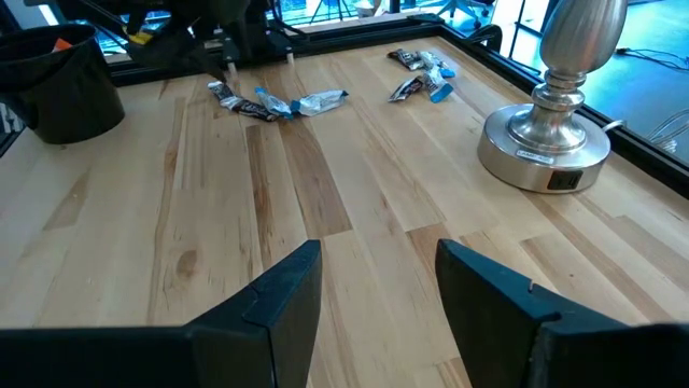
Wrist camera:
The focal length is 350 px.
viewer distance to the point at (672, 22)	2982 mm
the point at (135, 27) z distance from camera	372 mm
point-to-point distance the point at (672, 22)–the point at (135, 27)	4181 mm
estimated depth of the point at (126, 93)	583 mm
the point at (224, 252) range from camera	318 mm
